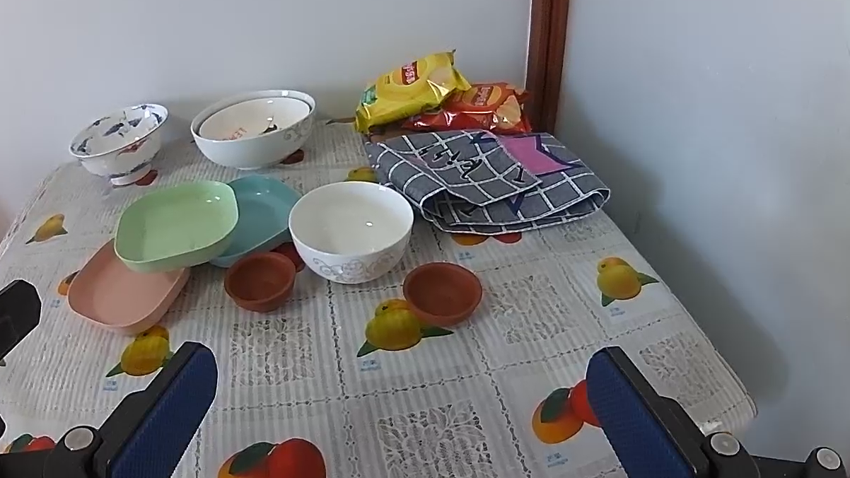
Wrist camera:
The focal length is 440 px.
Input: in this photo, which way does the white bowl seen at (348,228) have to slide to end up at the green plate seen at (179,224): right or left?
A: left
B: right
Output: A
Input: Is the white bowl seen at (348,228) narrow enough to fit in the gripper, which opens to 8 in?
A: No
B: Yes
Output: B
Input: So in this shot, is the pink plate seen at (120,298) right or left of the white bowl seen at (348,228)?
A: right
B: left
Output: B
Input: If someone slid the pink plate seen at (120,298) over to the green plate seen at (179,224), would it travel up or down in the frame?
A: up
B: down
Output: A
